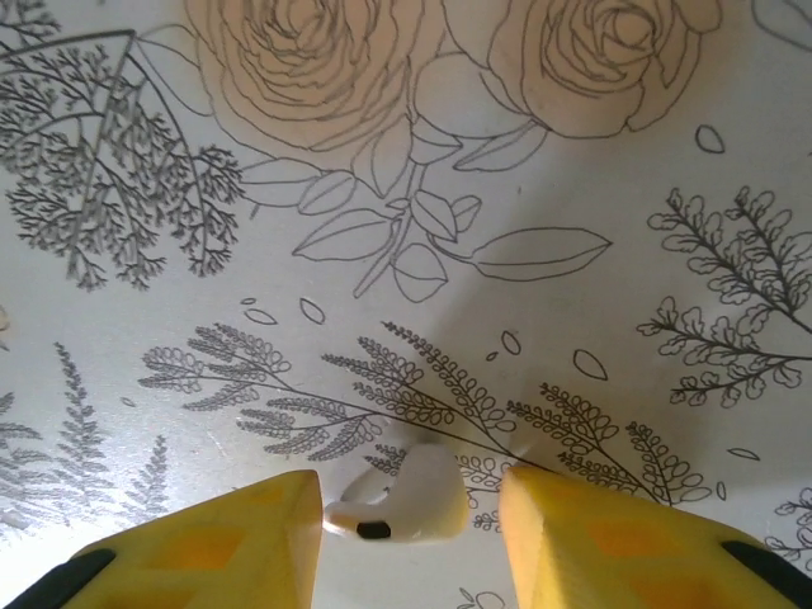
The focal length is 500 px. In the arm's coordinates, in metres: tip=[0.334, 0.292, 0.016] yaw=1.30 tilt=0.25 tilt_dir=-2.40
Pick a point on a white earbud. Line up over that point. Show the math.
White earbud: at (404, 505)
Going straight down, the gripper lands at: (415, 492)
Offset right in the picture ≈ 0.000 m
Offset up in the picture ≈ 0.006 m (as if seen from straight overhead; perspective puts the point's pixel below the landing spot)
Picture right, in the arm's axes = (cos(yaw), sin(yaw)) = (cos(1.30), sin(1.30)) = (0.267, 0.964)
Picture up, in the arm's axes = (-sin(yaw), cos(yaw)) = (-0.964, 0.267)
Move = offset right · picture right + offset up · picture up = 0.000 · (0.267, 0.964) + 0.006 · (-0.964, 0.267) = (-0.006, 0.002) m
Goal = tip + move = (0.334, 0.292) + (-0.006, 0.002) = (0.328, 0.294) m
Distance to move = √((-0.006)² + 0.002²) = 0.006 m
Lined up to begin with (within 0.02 m)? 0.006 < 0.02, so yes
